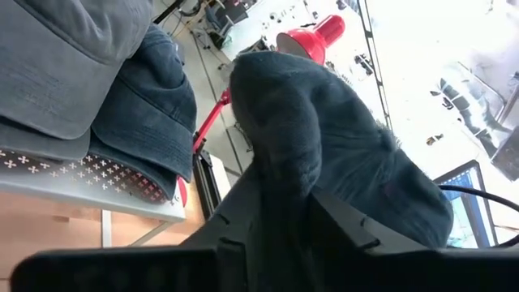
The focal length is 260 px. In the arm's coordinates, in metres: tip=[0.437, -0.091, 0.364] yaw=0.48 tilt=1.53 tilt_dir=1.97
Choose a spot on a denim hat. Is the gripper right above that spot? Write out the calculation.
Denim hat: pixel (69, 40)
Going straight down, the gripper lands at: (286, 194)
Gap right in the picture ≈ -0.130 m
Gap up in the picture ≈ 0.138 m
Picture right, in the arm's axes = (cos(yaw), sin(yaw)) = (cos(0.48), sin(0.48)) = (0.887, 0.462)
Picture up, in the arm's axes = (-sin(yaw), cos(yaw)) = (-0.462, 0.887)
Move = gap right × picture right + gap up × picture up = -0.130 × (0.887, 0.462) + 0.138 × (-0.462, 0.887) = (-0.179, 0.062) m
Target = tip + move = (0.437, -0.091) + (-0.179, 0.062) = (0.258, -0.029) m
Length of the move = √((-0.179)² + 0.062²) = 0.189 m
Lined up (within 0.02 m)? 0.189 ≥ 0.02, so no
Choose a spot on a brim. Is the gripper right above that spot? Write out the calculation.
Brim: pixel (57, 81)
Going straight down, the gripper lands at: (286, 194)
Gap right in the picture ≈ -0.108 m
Gap up in the picture ≈ 0.119 m
Picture right, in the arm's axes = (cos(yaw), sin(yaw)) = (cos(0.48), sin(0.48)) = (0.887, 0.462)
Picture up, in the arm's axes = (-sin(yaw), cos(yaw)) = (-0.462, 0.887)
Move = gap right × picture right + gap up × picture up = -0.108 × (0.887, 0.462) + 0.119 × (-0.462, 0.887) = (-0.151, 0.056) m
Target = tip + move = (0.437, -0.091) + (-0.151, 0.056) = (0.286, -0.035) m
Length of the move = √((-0.151)² + 0.056²) = 0.161 m
Lined up (within 0.02 m)? 0.161 ≥ 0.02, so no
